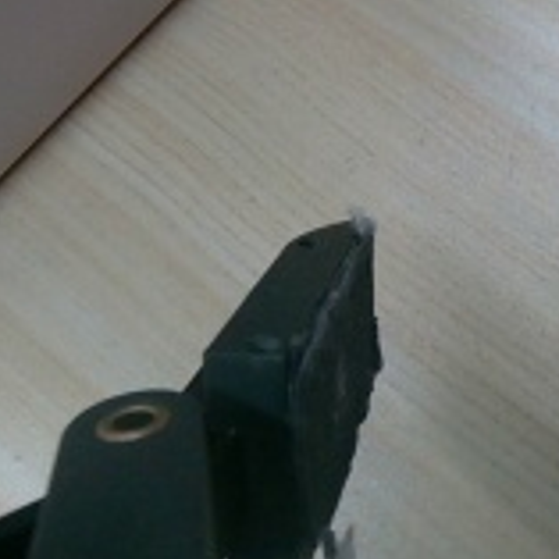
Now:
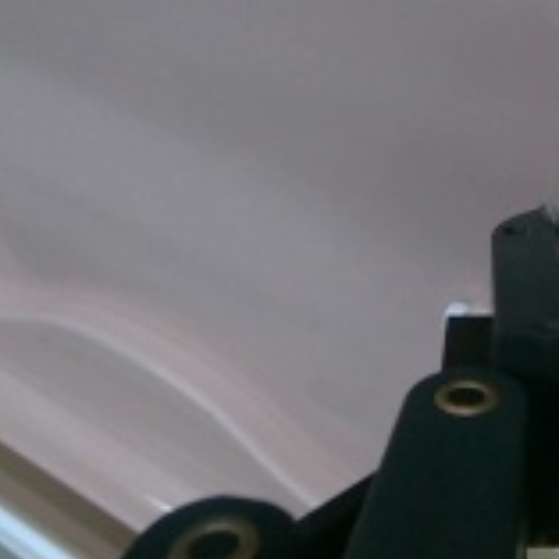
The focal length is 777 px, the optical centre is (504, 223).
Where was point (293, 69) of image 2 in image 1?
out of view
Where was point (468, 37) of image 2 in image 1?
out of view
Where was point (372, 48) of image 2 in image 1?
out of view
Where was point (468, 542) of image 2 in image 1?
on the gripper
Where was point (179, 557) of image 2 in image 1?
on the gripper
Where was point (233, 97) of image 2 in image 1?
out of view
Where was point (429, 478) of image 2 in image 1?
on the gripper
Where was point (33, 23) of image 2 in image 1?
out of view
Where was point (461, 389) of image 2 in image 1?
on the gripper
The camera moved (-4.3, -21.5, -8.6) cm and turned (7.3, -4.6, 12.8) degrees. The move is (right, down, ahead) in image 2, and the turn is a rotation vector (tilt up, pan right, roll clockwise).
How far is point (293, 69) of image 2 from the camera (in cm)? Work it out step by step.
Same point in image 1: out of view, so can't triangulate
Depth ≈ 18.0 cm
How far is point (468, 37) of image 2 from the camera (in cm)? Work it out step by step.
Same point in image 1: out of view, so can't triangulate
Depth ≈ 15.6 cm
